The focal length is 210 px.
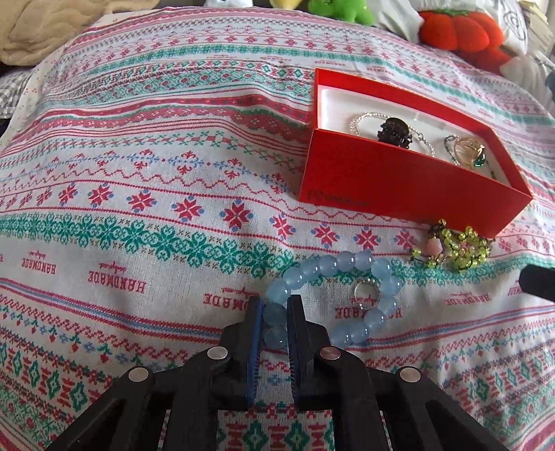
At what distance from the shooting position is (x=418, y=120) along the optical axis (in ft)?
0.57

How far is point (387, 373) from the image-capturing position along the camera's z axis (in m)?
0.07

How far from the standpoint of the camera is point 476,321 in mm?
121

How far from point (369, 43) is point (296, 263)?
0.37 metres

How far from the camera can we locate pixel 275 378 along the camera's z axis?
0.10 metres

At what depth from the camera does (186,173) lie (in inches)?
5.72

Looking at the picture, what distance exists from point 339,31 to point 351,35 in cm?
2.2

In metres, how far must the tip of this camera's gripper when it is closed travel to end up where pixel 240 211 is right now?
0.05

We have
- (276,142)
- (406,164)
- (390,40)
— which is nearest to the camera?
(406,164)

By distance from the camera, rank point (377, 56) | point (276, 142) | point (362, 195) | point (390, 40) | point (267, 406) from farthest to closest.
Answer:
point (390, 40)
point (377, 56)
point (276, 142)
point (362, 195)
point (267, 406)

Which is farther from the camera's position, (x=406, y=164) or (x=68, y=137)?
(x=68, y=137)

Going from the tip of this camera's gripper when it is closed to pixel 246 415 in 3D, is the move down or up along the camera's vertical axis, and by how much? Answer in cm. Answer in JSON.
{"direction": "down", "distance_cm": 4.5}

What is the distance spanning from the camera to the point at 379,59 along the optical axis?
0.933 feet

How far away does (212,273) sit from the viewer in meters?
0.12

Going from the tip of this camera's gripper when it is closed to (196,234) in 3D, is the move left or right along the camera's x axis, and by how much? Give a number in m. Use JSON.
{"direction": "left", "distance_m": 0.043}

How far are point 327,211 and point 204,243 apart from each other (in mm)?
81

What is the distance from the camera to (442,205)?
14.6 centimetres

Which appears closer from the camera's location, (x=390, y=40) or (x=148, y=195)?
(x=148, y=195)

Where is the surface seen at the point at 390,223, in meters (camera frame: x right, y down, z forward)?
(0.078, -0.007, 0.162)

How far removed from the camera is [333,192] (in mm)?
154

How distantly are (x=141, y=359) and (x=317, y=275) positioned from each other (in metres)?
0.10

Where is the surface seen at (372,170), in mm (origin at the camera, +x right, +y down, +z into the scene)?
(54, -36, 135)

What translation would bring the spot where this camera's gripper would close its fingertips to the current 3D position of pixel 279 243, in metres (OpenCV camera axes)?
(0.001, -0.029, 0.006)

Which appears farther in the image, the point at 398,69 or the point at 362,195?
the point at 398,69

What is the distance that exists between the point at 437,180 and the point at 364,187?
0.156 ft

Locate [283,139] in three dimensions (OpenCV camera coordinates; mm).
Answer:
(4, -75, 196)

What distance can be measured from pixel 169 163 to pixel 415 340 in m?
0.18
